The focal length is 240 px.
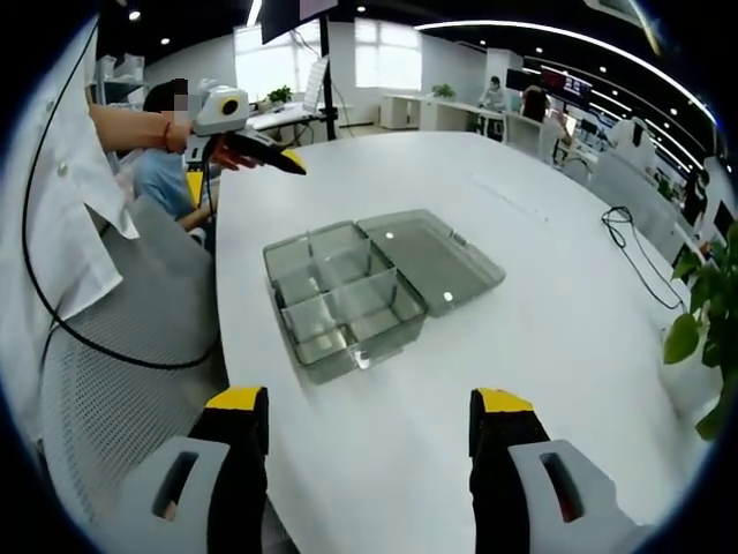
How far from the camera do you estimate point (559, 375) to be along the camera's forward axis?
18.6 centimetres

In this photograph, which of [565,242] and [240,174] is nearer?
[565,242]

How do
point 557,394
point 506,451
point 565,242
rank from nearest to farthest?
point 506,451 → point 557,394 → point 565,242

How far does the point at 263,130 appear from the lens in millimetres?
668

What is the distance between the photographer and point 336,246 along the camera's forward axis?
0.988ft

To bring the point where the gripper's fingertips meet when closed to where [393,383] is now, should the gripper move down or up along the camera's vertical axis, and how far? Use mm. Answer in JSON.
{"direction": "down", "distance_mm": 26}

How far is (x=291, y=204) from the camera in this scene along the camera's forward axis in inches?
16.63

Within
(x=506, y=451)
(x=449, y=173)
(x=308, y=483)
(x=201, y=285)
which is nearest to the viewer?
(x=506, y=451)

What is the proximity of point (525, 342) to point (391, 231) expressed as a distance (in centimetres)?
21.1

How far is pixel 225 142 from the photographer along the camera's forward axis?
0.867ft

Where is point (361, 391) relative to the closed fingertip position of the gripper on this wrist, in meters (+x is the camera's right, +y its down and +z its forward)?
(-0.011, 0.032, 0.069)

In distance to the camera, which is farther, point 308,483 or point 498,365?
point 498,365

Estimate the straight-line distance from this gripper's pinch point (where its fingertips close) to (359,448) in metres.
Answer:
0.076

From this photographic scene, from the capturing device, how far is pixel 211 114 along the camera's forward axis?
0.655 ft

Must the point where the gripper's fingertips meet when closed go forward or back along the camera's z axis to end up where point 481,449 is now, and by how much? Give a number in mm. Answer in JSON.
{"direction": "back", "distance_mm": 31}

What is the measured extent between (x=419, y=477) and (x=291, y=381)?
13.7 centimetres

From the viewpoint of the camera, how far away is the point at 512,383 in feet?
0.620

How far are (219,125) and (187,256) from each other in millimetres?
181

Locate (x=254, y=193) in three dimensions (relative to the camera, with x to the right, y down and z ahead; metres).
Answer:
(-0.258, -0.199, 0.475)

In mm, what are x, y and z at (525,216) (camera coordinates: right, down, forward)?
(311, -133, 406)

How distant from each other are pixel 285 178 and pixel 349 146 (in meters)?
0.307

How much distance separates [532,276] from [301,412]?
1.076ft

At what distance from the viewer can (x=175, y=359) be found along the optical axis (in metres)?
0.158

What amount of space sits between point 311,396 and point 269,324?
0.307 feet

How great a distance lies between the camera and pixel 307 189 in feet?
1.532

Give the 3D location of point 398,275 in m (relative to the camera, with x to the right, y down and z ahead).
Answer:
(0.027, -0.007, 0.229)

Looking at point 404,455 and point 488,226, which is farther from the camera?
point 488,226
